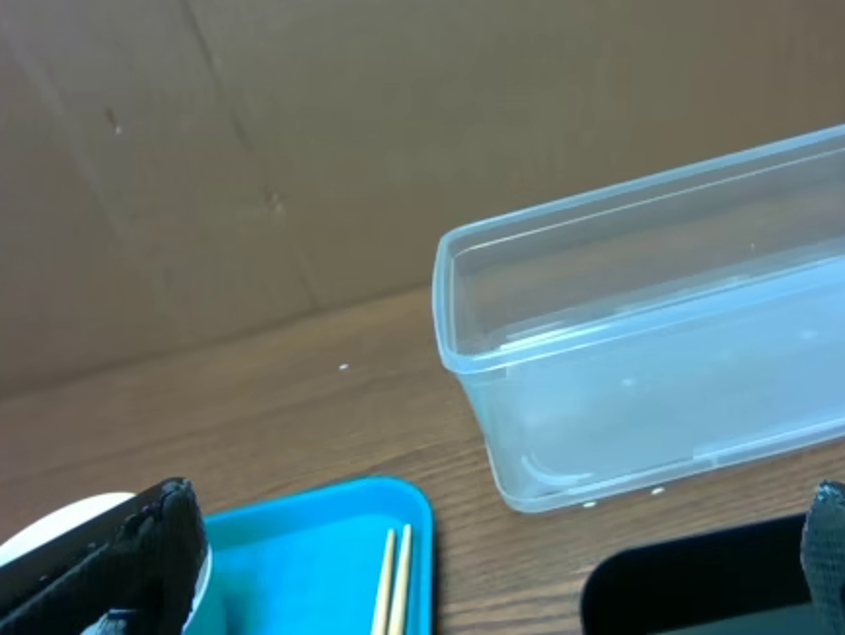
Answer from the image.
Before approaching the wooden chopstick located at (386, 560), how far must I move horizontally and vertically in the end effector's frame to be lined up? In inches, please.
The gripper should go 2.4 inches to the left and 7.8 inches down.
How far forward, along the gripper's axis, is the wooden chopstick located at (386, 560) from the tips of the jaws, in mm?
Around 166 millimeters to go.
